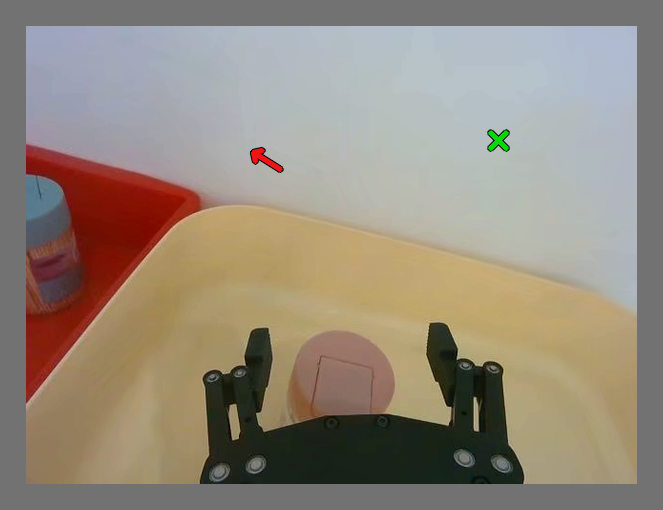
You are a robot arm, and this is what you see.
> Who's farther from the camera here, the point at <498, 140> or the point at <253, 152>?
point at <253, 152>
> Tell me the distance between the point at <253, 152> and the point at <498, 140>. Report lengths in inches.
6.2
